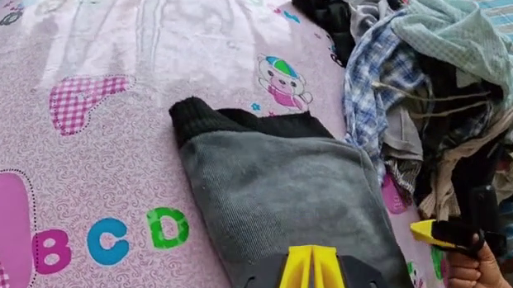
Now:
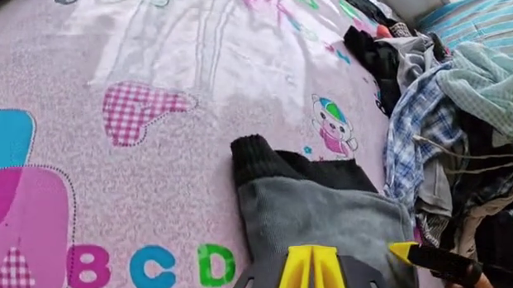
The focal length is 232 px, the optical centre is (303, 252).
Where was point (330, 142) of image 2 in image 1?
[281, 97]
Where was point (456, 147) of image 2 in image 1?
[419, 90]
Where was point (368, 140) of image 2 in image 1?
[324, 92]
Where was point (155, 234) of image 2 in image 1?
[106, 208]
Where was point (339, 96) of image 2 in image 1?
[289, 54]
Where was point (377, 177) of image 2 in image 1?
[337, 126]
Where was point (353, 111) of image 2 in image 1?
[306, 66]
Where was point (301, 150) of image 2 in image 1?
[248, 107]
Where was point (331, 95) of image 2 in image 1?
[279, 53]
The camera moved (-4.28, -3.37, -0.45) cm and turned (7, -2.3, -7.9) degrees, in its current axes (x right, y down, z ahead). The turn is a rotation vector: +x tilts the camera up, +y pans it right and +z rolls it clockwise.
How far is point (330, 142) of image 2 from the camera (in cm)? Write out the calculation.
In image 1: (281, 97)
Lens distortion: too large to triangulate
Depth ≈ 42.4 cm
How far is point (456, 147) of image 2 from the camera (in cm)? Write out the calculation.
In image 1: (419, 90)
Lens distortion: too large to triangulate
Depth ≈ 55.4 cm
